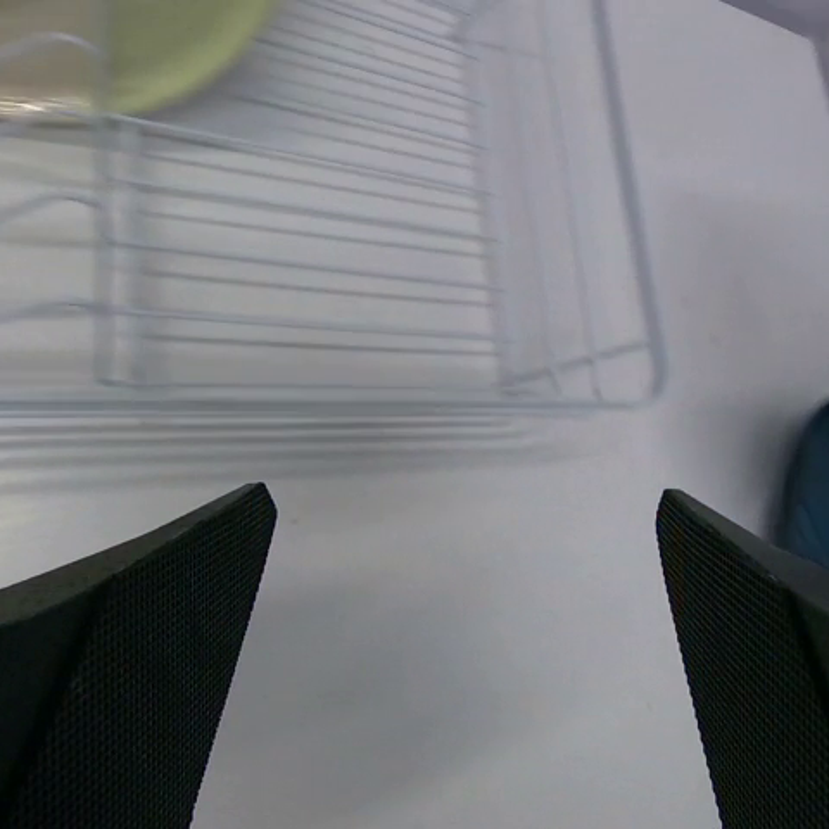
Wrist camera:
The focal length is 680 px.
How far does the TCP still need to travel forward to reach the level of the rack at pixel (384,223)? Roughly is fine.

24 cm

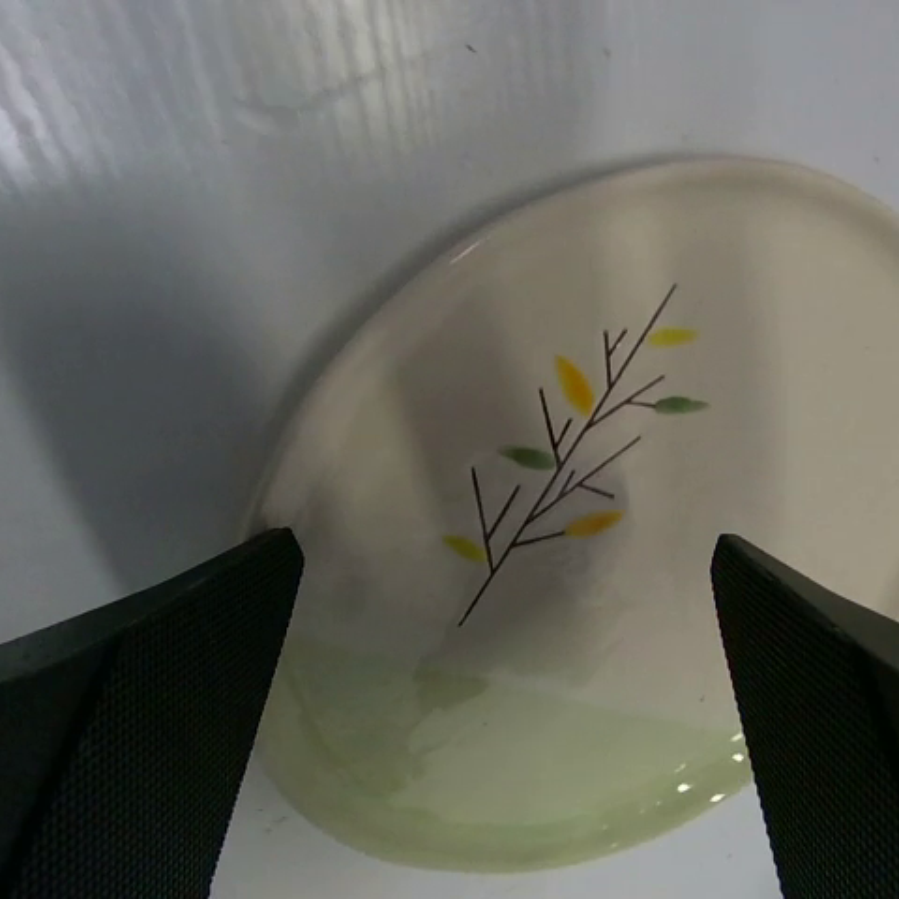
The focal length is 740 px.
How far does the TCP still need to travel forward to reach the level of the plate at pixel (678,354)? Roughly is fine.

4 cm

